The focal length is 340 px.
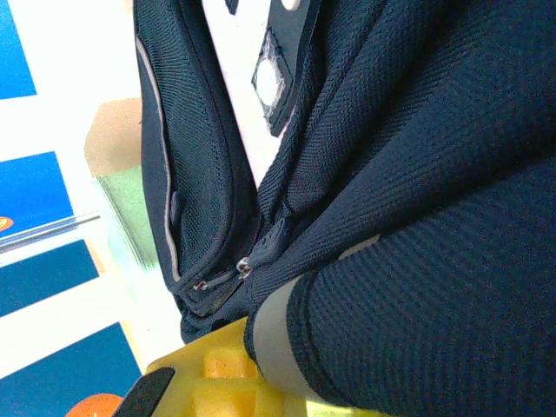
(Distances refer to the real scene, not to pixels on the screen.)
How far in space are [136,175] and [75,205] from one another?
245 millimetres

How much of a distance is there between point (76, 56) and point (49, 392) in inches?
23.40

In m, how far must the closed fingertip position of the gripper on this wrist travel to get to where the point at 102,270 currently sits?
0.770

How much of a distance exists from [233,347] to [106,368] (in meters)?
0.744

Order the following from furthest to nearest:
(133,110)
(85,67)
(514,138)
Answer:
(133,110)
(85,67)
(514,138)

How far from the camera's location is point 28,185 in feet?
1.922

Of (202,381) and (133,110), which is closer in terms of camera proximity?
(202,381)

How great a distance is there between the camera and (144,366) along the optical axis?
69.8 cm

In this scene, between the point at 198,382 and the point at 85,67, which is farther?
the point at 85,67

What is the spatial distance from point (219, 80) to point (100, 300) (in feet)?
2.380

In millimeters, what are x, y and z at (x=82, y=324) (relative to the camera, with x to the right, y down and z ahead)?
(-398, 238, 693)

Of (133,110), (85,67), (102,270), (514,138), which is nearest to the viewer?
(514,138)

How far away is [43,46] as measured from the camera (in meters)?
0.392

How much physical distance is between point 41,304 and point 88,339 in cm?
11.8

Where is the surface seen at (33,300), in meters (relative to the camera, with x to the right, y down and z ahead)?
(-0.492, 0.186, 0.684)

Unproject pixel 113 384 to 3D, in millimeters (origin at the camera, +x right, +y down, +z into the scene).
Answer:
(-321, 346, 666)

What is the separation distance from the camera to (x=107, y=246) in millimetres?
779

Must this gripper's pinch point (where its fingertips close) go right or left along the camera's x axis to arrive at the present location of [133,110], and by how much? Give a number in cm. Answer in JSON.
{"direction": "left", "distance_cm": 23.6}

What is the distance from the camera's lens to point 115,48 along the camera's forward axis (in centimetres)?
44.0

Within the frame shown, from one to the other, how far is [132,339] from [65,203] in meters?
0.313

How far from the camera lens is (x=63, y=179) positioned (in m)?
0.621

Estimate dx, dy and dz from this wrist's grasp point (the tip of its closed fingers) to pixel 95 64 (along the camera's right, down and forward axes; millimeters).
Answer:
(-240, -224, 353)

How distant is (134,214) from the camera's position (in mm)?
515

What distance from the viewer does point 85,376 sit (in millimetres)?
656

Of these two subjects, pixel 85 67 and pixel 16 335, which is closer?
pixel 85 67

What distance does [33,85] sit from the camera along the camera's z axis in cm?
42.8

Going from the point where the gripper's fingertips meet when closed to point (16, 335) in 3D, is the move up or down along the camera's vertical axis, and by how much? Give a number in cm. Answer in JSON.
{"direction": "down", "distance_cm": 21.1}
